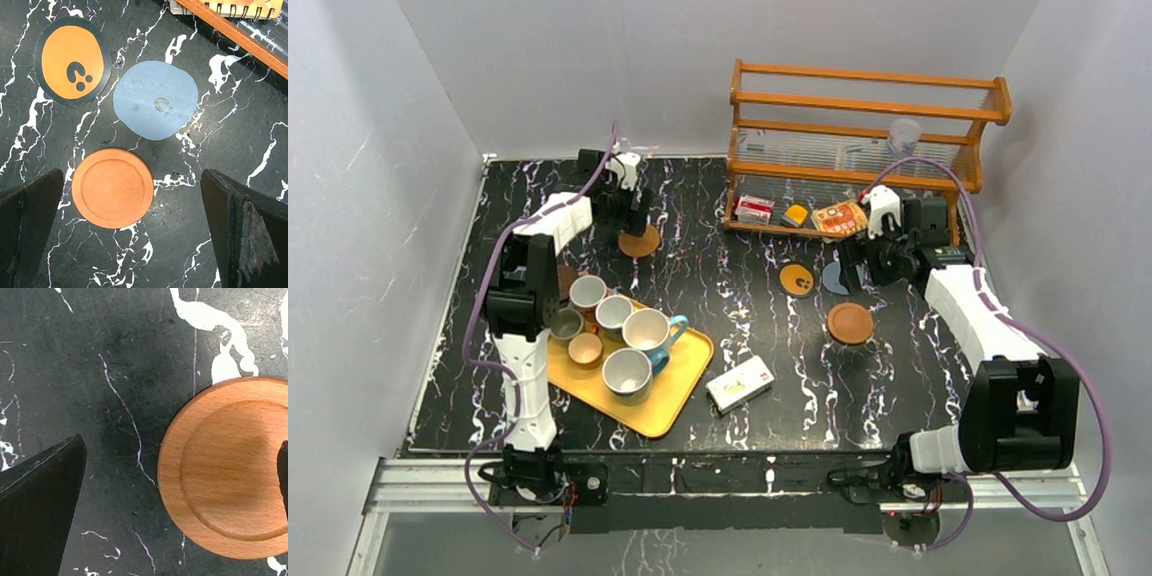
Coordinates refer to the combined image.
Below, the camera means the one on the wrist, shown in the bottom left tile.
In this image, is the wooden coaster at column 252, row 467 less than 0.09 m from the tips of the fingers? Yes.
